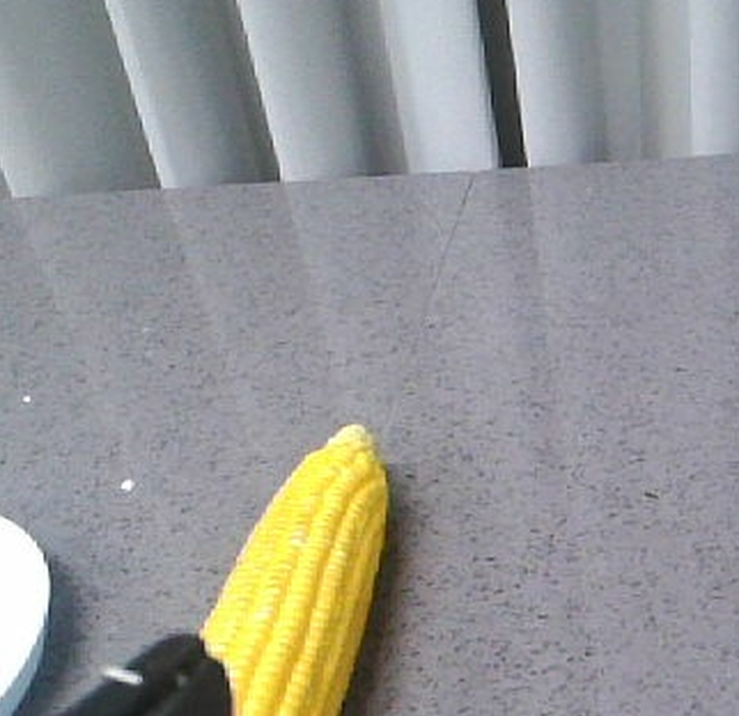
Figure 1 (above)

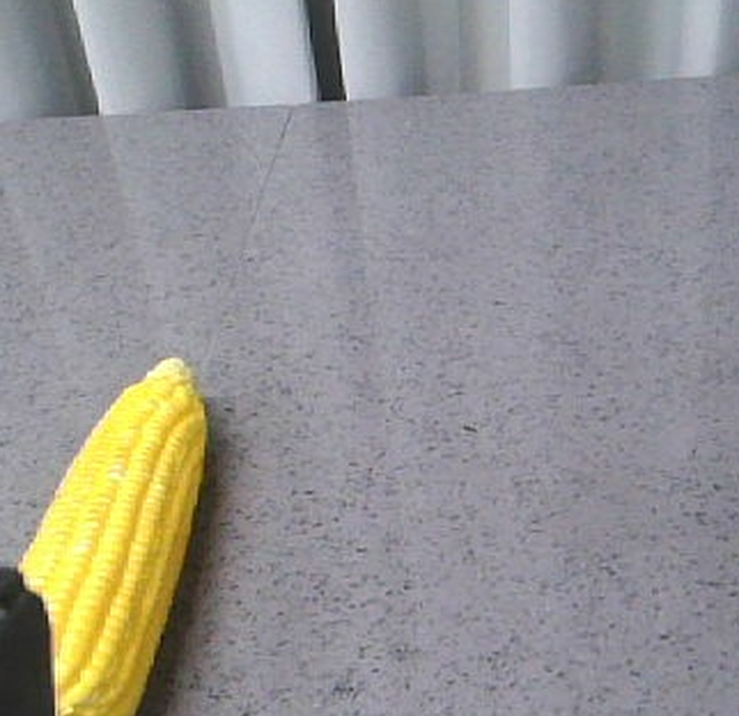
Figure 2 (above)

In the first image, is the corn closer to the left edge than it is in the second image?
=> No
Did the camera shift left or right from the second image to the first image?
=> Left
